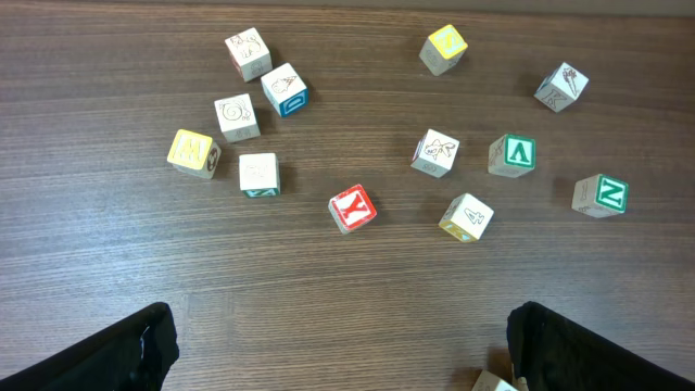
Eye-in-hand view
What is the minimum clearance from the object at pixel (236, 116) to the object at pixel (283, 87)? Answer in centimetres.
1.5 cm.
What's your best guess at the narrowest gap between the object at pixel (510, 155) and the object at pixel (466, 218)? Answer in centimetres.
4.3 cm.
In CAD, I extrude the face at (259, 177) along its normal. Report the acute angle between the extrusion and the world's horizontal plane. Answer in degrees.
87 degrees.
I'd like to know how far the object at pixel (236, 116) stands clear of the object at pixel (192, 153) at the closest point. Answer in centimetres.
1.1 cm.
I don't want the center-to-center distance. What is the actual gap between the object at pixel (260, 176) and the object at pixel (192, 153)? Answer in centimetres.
2.2 cm.
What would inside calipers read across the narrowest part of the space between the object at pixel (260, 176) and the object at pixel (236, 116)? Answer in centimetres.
2.4 cm.
